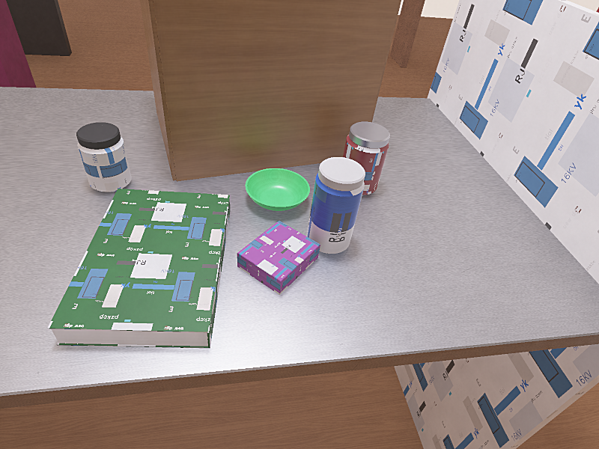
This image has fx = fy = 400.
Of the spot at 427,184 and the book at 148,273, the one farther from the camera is the spot at 427,184.
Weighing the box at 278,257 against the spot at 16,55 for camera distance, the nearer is the box at 278,257.
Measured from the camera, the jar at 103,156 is 0.586 m away.
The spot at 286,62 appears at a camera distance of 0.604 m.
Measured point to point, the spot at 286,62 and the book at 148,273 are 0.368 m apart.
